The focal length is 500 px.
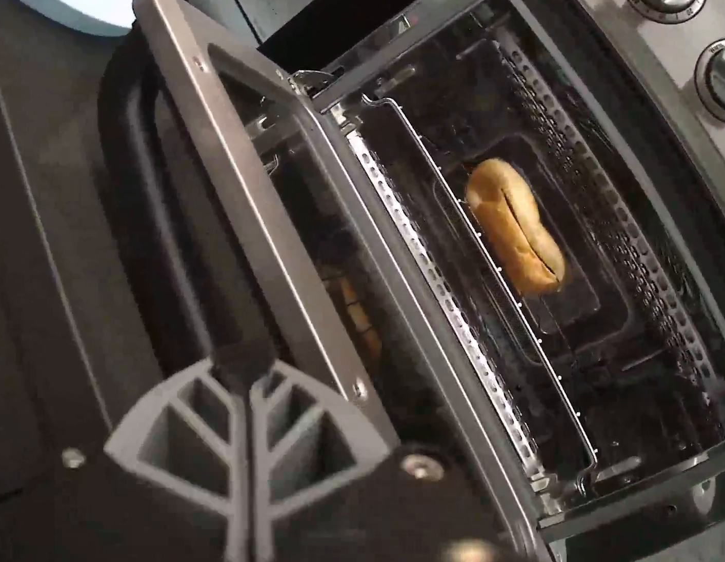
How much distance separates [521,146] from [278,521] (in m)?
0.337

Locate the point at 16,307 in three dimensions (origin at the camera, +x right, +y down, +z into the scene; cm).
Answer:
(-14.7, 1.4, 18.9)

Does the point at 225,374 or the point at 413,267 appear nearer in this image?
the point at 225,374

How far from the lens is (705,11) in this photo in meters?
0.272

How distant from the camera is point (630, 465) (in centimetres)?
32.9

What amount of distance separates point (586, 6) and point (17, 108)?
1.075 ft

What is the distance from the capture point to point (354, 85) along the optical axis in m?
0.358

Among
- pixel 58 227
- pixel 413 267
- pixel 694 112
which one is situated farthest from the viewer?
pixel 413 267

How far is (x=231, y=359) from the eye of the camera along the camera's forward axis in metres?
0.101

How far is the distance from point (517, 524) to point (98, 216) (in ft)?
0.999

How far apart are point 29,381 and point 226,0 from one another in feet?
1.071

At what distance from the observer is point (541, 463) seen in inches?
13.71

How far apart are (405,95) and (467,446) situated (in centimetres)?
24.0

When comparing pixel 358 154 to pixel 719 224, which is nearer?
pixel 719 224

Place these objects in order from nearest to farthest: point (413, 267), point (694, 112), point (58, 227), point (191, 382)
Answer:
point (191, 382), point (58, 227), point (694, 112), point (413, 267)

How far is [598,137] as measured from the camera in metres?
0.330

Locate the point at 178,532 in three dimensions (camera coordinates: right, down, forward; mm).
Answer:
(-22, 33, 61)

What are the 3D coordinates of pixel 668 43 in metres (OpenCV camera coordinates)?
(0.182, -0.133, 0.283)

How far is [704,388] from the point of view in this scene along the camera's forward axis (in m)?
0.314

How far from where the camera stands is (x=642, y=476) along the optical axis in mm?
325

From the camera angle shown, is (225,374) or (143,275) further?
(143,275)

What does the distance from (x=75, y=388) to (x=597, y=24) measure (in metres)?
0.344

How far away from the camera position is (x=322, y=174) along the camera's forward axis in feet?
1.196
